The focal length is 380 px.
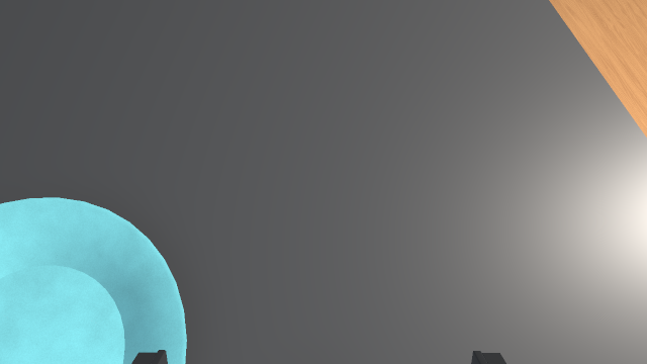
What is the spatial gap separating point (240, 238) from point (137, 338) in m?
0.090

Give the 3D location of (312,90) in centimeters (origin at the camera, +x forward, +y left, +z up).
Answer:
(31.7, 0.9, 7.6)

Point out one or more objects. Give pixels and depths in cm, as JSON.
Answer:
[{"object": "plate", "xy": [83, 287], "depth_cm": 26.1}]

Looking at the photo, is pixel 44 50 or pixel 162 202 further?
pixel 44 50

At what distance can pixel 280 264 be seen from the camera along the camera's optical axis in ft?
0.901

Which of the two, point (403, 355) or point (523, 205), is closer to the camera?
point (403, 355)

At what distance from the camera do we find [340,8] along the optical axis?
13.50 inches

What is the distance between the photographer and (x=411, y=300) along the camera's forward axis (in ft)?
0.888

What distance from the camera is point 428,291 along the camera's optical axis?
0.895ft

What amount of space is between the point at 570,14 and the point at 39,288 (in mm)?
1783

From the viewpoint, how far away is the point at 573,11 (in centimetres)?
145.4

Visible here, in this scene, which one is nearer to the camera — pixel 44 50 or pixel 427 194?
pixel 427 194

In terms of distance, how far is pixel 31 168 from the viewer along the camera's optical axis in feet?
0.947

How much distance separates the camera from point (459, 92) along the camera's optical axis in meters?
0.322

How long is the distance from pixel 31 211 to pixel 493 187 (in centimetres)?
33.4

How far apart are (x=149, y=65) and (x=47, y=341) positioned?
8.48 inches

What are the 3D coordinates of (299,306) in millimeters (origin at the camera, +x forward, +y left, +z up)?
(267, 17, -87)

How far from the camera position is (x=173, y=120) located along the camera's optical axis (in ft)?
0.999
